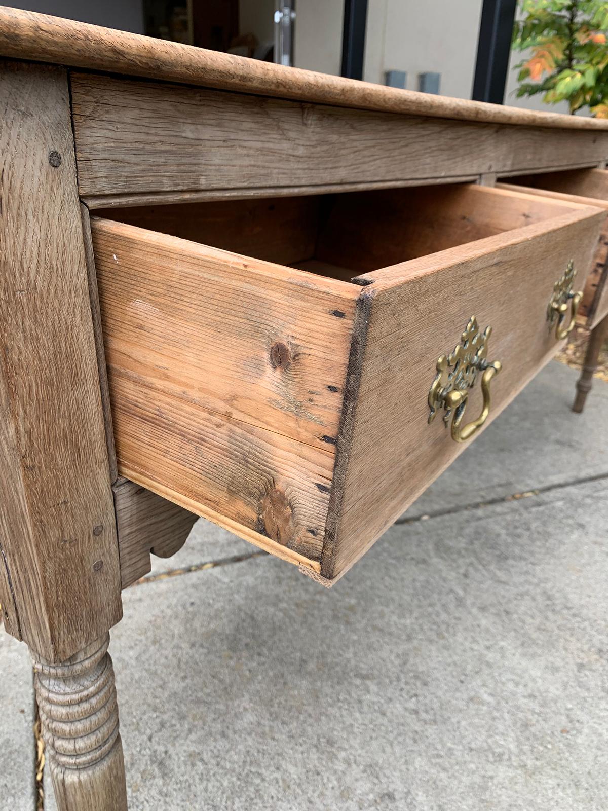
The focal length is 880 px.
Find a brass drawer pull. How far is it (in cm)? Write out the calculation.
Location: (464, 380)
Edge pixels: (452, 439), (473, 316)
Size in the image = √((473 − 452)² + (439 − 316)²) = 125 px
Physical size ≈ 8.0 cm
Depth = focal length × physical size / size in the image = 880 × 8.0 / 125 = 56.3 cm
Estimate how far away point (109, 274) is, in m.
0.511
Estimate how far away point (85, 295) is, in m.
0.505
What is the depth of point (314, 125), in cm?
58.9
